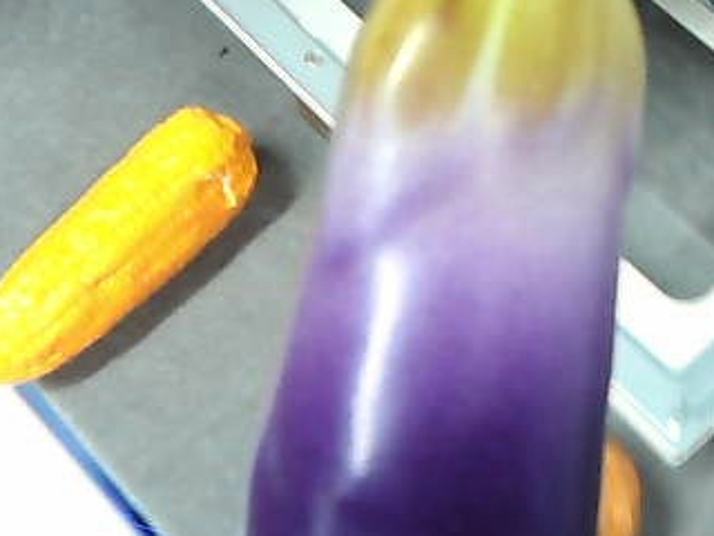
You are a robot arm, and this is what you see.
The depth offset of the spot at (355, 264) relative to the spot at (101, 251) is -28.1 cm.
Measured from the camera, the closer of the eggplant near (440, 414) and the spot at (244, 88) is the eggplant near (440, 414).
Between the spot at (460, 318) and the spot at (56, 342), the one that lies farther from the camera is the spot at (56, 342).
